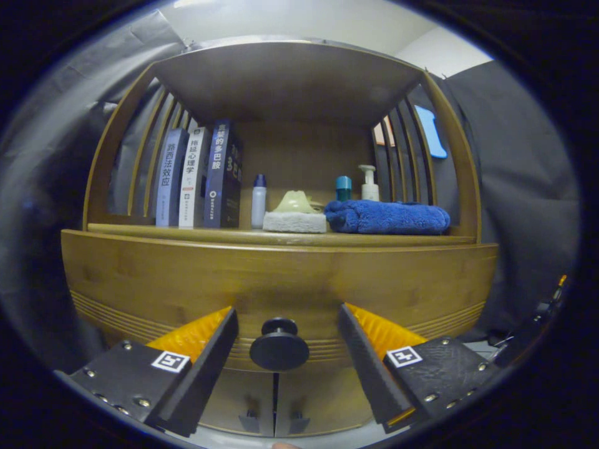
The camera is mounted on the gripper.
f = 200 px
[INFO] 3D distance between the pump bottle seen at 368,183 and the teal-capped container seen at 343,188: 77mm
[INFO] 3D distance between the round dark knob seen at 279,345 and the folded blue towel seen at 388,217: 215mm
[INFO] 3D distance between point 317,343 and the countertop shelf seen at 282,237: 119mm
[INFO] 3D distance between the small white bottle seen at 259,201 and point 194,252: 295mm
[INFO] 3D distance between point 314,152 and point 411,283: 494mm
[INFO] 3D distance between point 183,264 and point 346,139: 590mm
